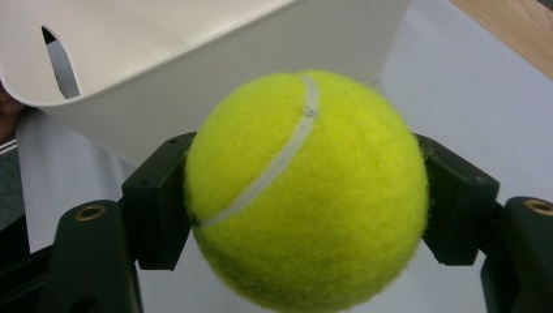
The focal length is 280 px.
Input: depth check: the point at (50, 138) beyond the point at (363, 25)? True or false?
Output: True.
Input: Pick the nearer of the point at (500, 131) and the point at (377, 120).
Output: The point at (377, 120).
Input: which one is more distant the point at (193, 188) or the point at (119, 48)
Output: The point at (119, 48).
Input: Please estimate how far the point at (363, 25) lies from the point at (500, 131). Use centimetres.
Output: 17.2 cm.
